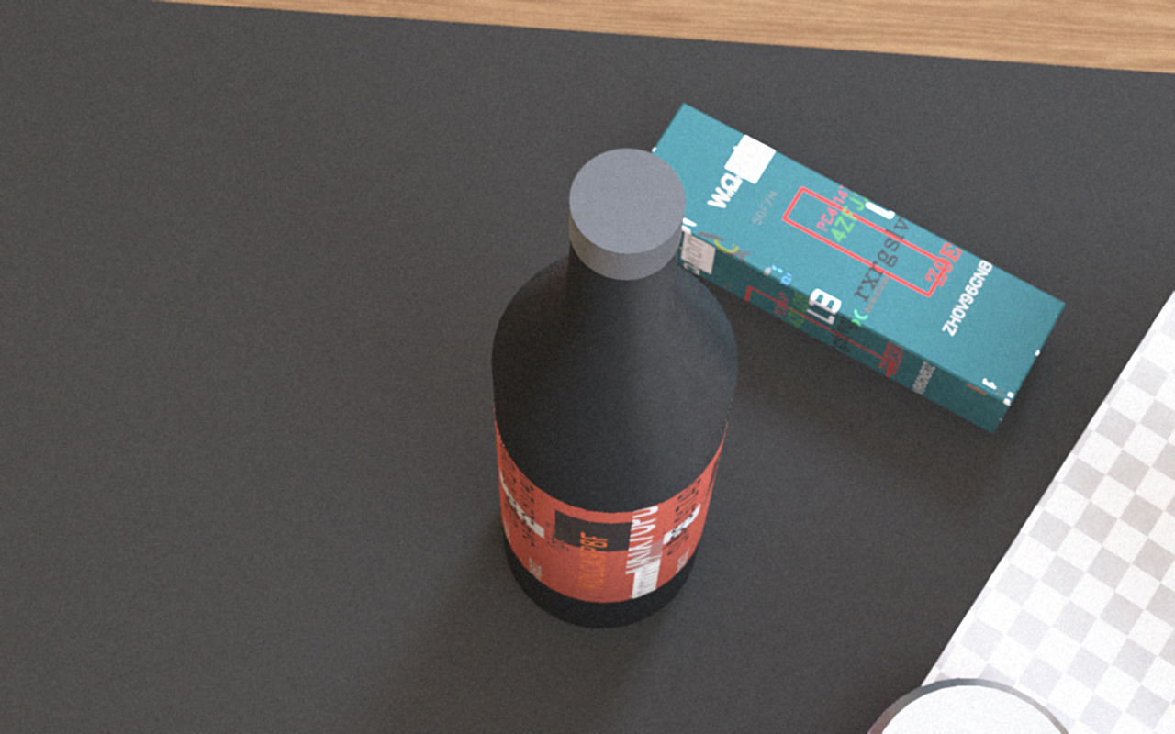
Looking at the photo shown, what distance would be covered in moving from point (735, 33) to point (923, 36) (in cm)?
15.9

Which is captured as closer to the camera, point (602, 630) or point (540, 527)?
point (540, 527)

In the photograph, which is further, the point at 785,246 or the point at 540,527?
the point at 785,246

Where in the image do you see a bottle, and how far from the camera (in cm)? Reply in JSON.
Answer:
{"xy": [611, 404], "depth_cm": 63.1}

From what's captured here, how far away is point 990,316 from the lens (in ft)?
2.75

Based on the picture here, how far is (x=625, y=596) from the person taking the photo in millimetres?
786

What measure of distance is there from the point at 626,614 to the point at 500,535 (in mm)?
62

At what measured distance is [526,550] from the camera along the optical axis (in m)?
0.77

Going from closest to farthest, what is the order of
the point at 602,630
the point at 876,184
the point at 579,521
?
the point at 579,521 → the point at 602,630 → the point at 876,184

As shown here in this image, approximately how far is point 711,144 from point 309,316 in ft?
0.57

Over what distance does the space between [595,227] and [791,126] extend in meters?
0.36

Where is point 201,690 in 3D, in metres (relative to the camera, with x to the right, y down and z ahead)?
(-0.145, 0.122, 0.817)

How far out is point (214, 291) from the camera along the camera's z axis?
2.870 feet

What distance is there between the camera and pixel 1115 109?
2.990ft

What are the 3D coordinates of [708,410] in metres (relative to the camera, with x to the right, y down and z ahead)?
(0.036, 0.013, 0.652)

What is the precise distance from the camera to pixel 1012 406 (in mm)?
863

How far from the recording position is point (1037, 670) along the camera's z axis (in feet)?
2.70

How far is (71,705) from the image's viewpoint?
2.670 feet
